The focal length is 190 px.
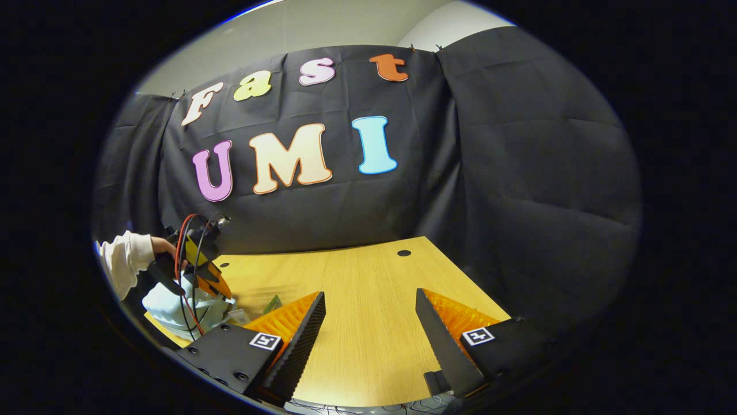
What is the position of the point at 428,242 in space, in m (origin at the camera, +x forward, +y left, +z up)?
(0.775, -0.264, -0.143)

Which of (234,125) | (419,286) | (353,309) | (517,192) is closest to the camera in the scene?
(353,309)

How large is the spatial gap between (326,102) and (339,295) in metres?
0.958

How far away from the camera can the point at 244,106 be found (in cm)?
66.6

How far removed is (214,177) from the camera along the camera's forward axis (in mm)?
654

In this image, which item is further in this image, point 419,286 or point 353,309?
point 419,286

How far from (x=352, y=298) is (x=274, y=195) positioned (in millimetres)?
592

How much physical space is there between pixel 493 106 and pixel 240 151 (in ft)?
4.044

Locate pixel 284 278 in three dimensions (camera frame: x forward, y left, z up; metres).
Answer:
(0.588, 0.303, -0.265)

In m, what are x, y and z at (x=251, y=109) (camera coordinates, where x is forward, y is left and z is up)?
(0.678, 0.613, 0.620)

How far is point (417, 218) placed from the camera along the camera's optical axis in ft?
2.852

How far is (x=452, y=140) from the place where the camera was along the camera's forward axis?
83.6 centimetres

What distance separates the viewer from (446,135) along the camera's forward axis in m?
0.840

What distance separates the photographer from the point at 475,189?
0.810 meters

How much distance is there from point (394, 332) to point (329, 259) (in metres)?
0.460

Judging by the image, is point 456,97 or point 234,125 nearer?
point 234,125

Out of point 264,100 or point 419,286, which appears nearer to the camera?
point 419,286

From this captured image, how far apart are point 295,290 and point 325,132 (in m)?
0.749

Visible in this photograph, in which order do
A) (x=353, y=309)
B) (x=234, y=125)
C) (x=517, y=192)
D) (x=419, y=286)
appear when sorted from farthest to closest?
(x=234, y=125) > (x=517, y=192) > (x=419, y=286) > (x=353, y=309)

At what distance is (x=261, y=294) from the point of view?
47.5 cm

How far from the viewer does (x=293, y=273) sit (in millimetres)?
620

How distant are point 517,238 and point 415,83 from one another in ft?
3.513

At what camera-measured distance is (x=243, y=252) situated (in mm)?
775
